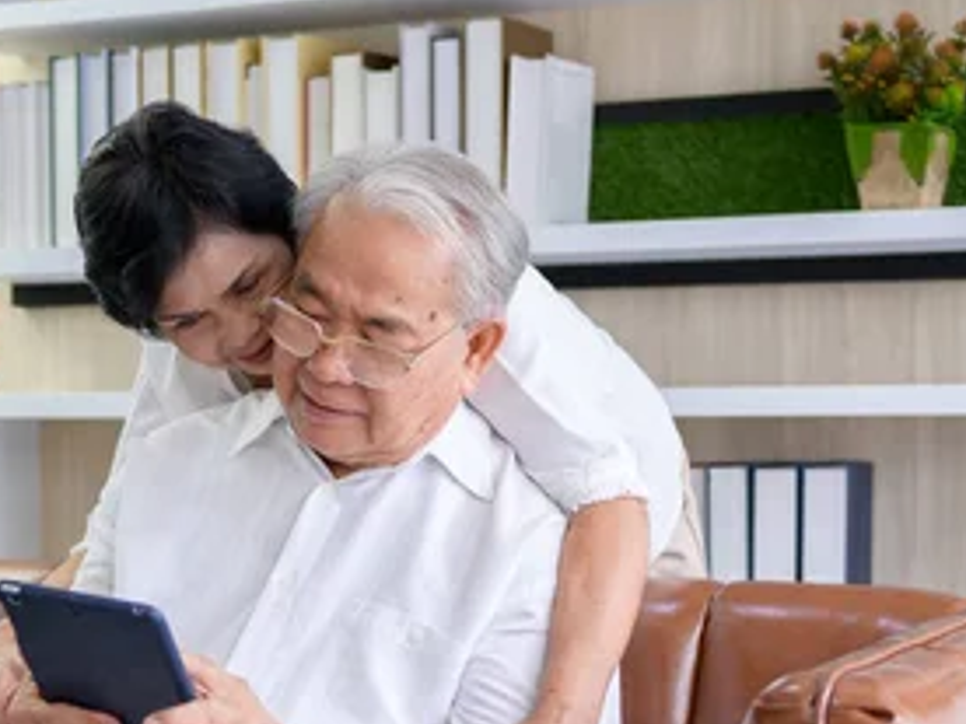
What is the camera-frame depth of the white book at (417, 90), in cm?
333.4
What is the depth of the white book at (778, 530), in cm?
308.0
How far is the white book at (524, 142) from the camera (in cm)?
325.2
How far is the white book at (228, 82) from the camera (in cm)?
347.7
